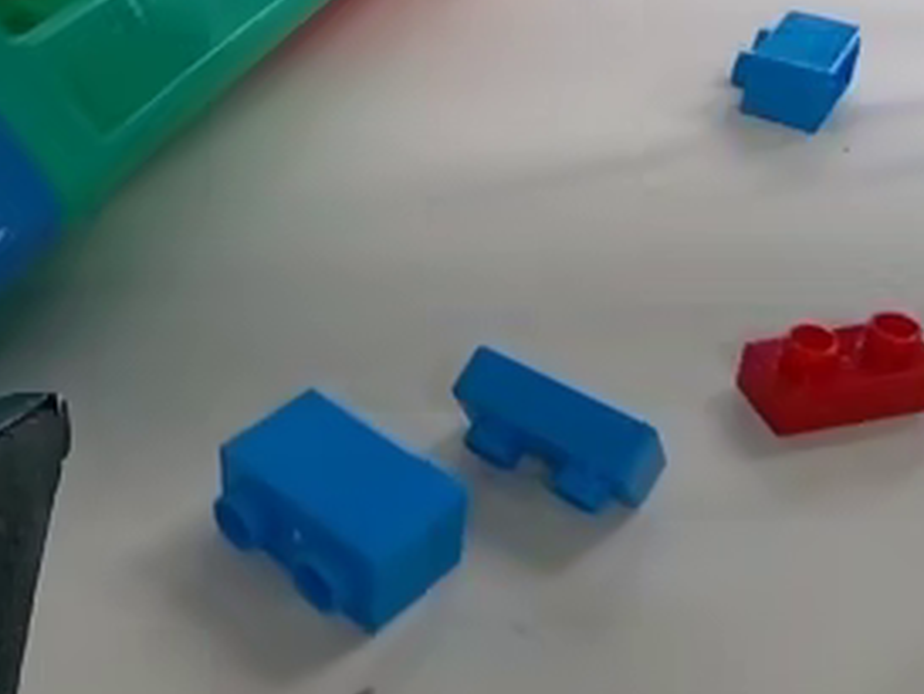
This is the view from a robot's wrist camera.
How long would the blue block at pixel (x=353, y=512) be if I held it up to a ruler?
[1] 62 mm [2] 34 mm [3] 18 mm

[2] 34 mm

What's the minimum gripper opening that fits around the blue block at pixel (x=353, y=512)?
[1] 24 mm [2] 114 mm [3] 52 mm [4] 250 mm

[1] 24 mm

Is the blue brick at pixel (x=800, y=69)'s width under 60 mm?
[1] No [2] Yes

[2] Yes

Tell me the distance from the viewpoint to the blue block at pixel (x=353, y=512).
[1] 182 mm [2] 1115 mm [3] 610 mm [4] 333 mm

[1] 182 mm

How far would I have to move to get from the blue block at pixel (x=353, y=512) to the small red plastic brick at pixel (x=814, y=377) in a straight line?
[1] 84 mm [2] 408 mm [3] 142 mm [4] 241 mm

[1] 84 mm

